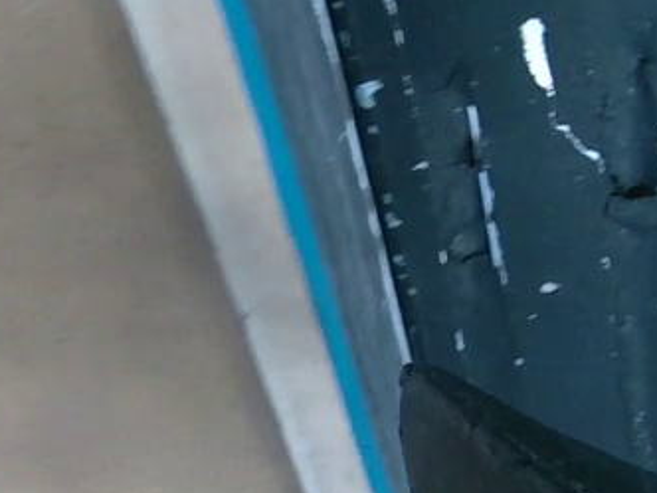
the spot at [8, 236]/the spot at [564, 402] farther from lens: the spot at [564, 402]
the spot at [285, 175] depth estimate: 160 mm
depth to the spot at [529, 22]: 151 mm
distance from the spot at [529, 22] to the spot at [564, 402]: 85 mm
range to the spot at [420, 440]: 139 mm
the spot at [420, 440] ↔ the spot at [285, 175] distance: 53 mm
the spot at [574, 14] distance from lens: 151 mm
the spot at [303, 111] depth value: 158 mm
